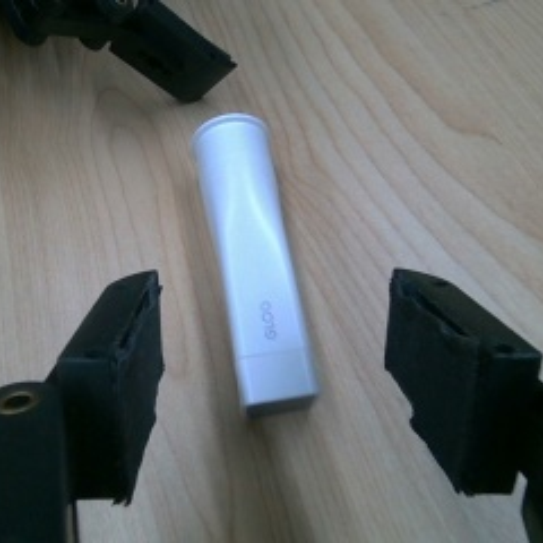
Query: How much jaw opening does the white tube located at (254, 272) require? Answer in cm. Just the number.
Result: 2.0
